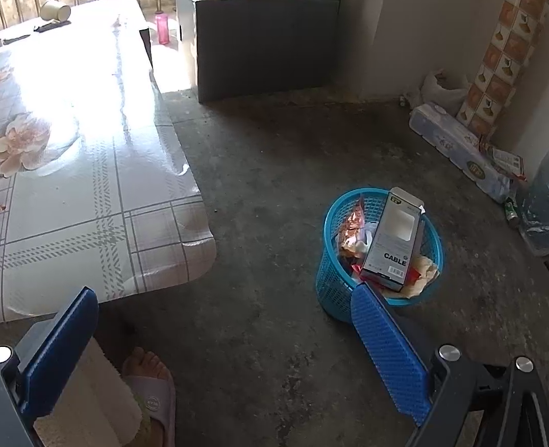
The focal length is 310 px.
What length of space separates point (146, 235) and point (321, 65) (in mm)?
1210

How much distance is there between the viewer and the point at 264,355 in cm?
61.3

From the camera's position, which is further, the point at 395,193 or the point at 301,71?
the point at 301,71

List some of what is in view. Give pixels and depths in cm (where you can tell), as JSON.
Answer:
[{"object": "grey cabinet", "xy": [256, 38], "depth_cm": 95.0}, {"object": "blue trash basket", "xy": [333, 283]}, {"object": "cup", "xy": [55, 10], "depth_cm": 54.3}]

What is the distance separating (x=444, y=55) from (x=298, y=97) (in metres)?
0.78

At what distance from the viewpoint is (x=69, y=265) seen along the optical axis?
0.17m

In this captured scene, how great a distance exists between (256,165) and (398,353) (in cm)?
87.8

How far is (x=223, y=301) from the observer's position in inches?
26.36

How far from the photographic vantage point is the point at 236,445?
49.5 cm

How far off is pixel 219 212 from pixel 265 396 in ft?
1.53

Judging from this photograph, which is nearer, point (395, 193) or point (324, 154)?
point (395, 193)

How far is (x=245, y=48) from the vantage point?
96.5cm

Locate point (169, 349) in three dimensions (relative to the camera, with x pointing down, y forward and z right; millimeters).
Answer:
(264, 587, -207)

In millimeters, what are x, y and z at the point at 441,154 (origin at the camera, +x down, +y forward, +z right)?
(-261, 1122, 684)

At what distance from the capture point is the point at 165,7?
178.4 cm

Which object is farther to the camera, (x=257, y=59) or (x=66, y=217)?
(x=257, y=59)

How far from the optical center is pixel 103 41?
38.2 centimetres

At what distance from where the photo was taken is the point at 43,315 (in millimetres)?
149
